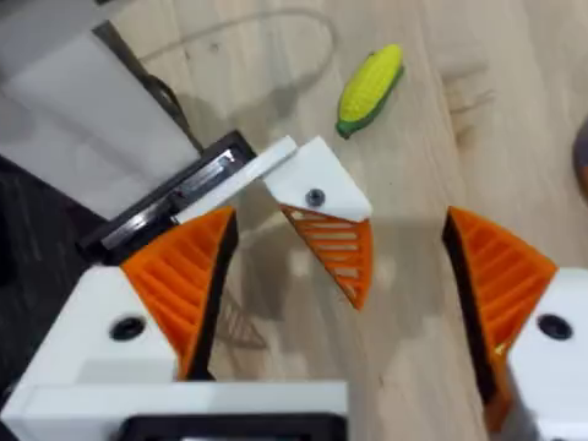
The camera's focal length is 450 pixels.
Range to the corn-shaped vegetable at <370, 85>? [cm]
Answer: about 38.3cm
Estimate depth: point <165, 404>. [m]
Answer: about 0.095m
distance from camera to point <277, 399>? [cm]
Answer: about 9.2cm
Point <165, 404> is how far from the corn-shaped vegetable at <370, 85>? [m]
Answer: about 0.340m
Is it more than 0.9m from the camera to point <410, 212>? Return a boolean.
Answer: false
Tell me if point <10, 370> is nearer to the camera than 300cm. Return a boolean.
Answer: true
